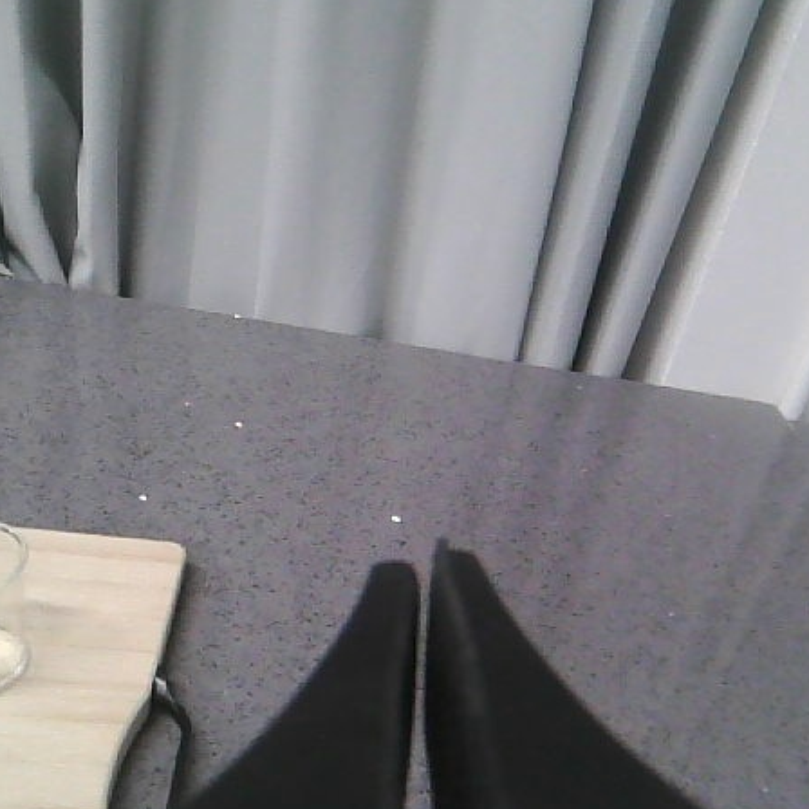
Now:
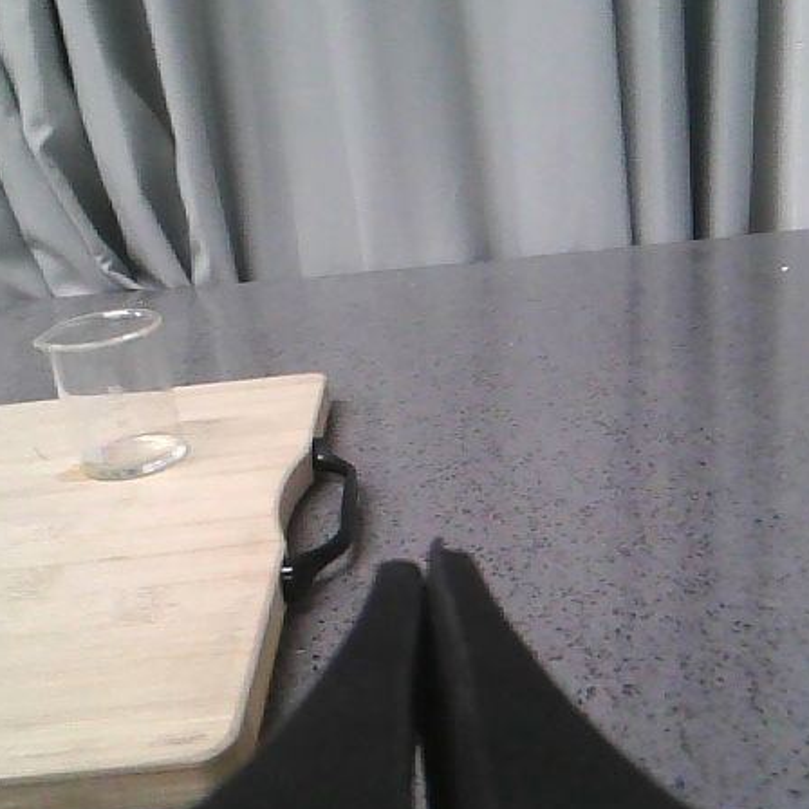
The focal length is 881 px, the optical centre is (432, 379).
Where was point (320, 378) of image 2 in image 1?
[180, 553]
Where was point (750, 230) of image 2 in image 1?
[623, 374]
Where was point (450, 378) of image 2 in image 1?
[308, 555]
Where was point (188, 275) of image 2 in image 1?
[66, 274]
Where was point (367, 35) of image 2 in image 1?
[312, 100]
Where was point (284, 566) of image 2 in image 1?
out of view
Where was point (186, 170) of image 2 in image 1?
[87, 177]
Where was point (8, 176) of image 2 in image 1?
out of view
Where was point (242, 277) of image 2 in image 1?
[124, 290]
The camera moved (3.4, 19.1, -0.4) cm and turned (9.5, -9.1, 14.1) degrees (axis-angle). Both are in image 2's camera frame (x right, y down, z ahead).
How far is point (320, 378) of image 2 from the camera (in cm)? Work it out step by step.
In image 1: (180, 553)
Lens distortion: small
With the camera's turn undone = (180, 553) rotated by (-9.5, 9.1, -14.1) degrees = (384, 744)
Shift in y = 744 − 378 = 366 px
Pixels from centre = 744 − 379 = 365 px
Depth = (focal length × move down − pixels from centre × move ahead) / shift = (881 × 19.1 − 365 × (-0.4)) / 366 = (16827.1 − (-146)) / 366 = 16973.1 / 366 = 46.4 cm
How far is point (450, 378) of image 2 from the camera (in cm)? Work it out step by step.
In image 1: (308, 555)
Lens distortion: small
With the camera's turn undone = (308, 555) rotated by (-9.5, 9.1, -14.1) degrees = (512, 720)
Shift in y = 720 − 378 = 342 px
Pixels from centre = 720 − 379 = 341 px
Depth = (focal length × move down − pixels from centre × move ahead) / shift = (881 × 19.1 − 341 × (-0.4)) / 342 = (16827.1 − (-136.4)) / 342 = 16963.5 / 342 = 49.6 cm
